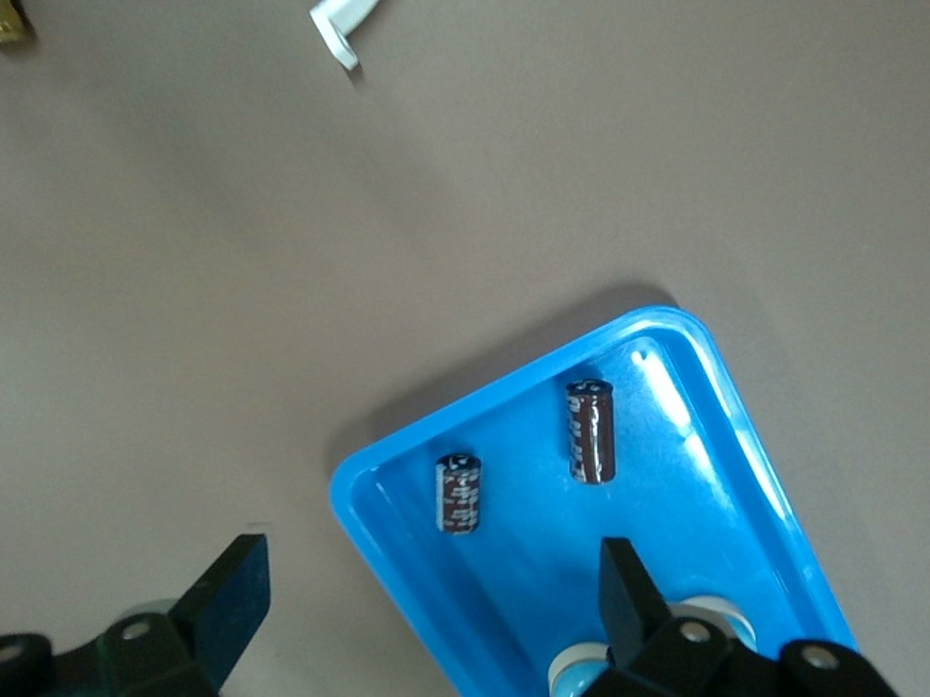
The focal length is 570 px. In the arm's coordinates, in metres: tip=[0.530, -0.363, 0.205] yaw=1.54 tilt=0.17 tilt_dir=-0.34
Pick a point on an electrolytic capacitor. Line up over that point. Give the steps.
Electrolytic capacitor: pixel (589, 395)
Going straight down, the gripper lands at: (470, 367)
Offset right in the image ≈ 0.073 m
Offset up in the image ≈ -0.009 m
Image right, in the arm's axes = (cos(yaw), sin(yaw)) = (cos(1.54), sin(1.54)) = (0.031, 1.000)
Image up, in the arm's axes = (-sin(yaw), cos(yaw)) = (-1.000, 0.031)
Move = offset right * image right + offset up * image up = 0.073 * (0.031, 1.000) + (-0.009) * (-1.000, 0.031) = (0.011, 0.073) m
Target = tip + move = (0.530, -0.363) + (0.011, 0.073) = (0.541, -0.290) m
Length of the move = sqrt(0.011^2 + 0.073^2) = 0.074 m
Already lined up (within 0.02 m)? 0.074 >= 0.02, so no
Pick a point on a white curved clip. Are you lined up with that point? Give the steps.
White curved clip: pixel (340, 22)
Going straight down, the gripper lands at: (470, 367)
Offset right in the image ≈ -0.066 m
Offset up in the image ≈ 0.203 m
Image right, in the arm's axes = (cos(yaw), sin(yaw)) = (cos(1.54), sin(1.54)) = (0.031, 1.000)
Image up, in the arm's axes = (-sin(yaw), cos(yaw)) = (-1.000, 0.031)
Move = offset right * image right + offset up * image up = -0.066 * (0.031, 1.000) + 0.203 * (-1.000, 0.031) = (-0.205, -0.060) m
Target = tip + move = (0.530, -0.363) + (-0.205, -0.060) = (0.325, -0.423) m
Length of the move = sqrt((-0.205)^2 + (-0.060)^2) = 0.214 m
Lined up (within 0.02 m)? 0.214 >= 0.02, so no
